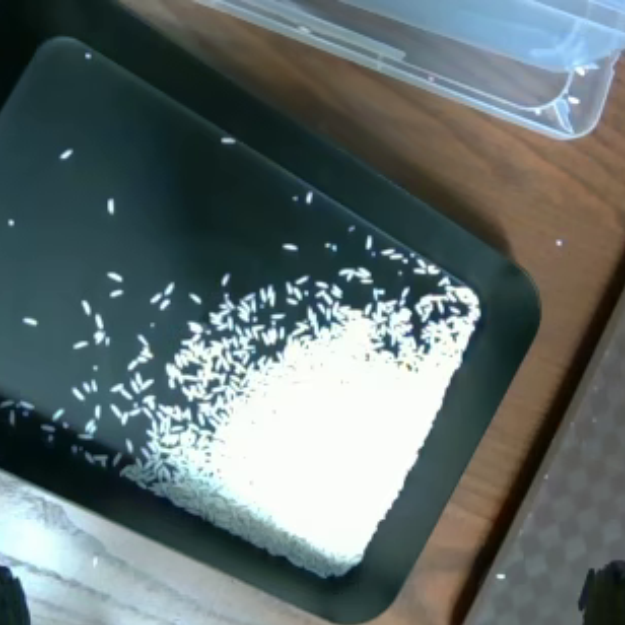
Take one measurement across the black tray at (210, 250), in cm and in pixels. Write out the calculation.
Physical size ≈ 20.8 cm
Edges: (77, 501), (282, 116)
Size in the image = √((282 - 77)² + (501 - 116)²) = 436 px
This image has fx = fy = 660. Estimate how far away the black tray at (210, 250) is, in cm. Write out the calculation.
Distance from the camera = focal length · physical size / size in the image = 660 · 20.8 / 436 = 31.5 cm
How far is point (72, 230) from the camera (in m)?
0.302
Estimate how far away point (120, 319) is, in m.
0.309
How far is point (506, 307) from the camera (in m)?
0.350
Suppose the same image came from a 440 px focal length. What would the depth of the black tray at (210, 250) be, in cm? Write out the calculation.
Distance from the camera = focal length · physical size / size in the image = 440 · 20.8 / 436 = 21.0 cm
